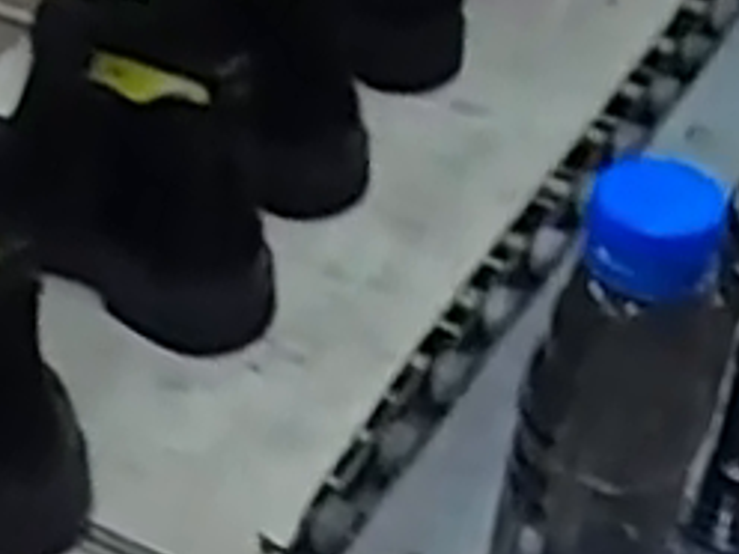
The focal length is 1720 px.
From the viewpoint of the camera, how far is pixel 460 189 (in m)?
0.947

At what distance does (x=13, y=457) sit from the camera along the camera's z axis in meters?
0.718

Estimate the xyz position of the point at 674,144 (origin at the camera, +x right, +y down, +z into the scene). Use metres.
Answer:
(0.162, -0.071, 0.950)

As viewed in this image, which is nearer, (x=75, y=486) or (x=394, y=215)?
(x=75, y=486)

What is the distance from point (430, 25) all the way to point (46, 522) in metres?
0.389

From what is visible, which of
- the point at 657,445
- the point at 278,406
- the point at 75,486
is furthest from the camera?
the point at 278,406

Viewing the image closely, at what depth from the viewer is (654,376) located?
56.7 centimetres

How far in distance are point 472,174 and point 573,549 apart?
1.272 feet

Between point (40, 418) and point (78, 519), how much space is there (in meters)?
0.058

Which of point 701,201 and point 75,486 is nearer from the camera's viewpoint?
point 701,201

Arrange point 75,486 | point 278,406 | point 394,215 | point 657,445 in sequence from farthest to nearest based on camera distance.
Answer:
point 394,215
point 278,406
point 75,486
point 657,445

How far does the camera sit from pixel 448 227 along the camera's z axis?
3.046 ft

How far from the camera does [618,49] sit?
3.522ft

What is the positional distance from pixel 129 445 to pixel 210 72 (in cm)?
17.2

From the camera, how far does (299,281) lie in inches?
34.12

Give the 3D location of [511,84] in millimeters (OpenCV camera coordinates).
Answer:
(81, -112, 1019)

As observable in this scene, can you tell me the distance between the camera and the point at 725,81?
1.043 metres

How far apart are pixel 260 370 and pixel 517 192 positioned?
19.9 cm

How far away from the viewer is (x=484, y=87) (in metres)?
1.011

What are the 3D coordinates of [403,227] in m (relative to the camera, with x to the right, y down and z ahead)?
(0.018, -0.026, 0.920)

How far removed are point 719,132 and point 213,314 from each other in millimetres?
354

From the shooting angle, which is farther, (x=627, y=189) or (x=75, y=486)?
(x=75, y=486)

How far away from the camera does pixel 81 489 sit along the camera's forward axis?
2.434 feet
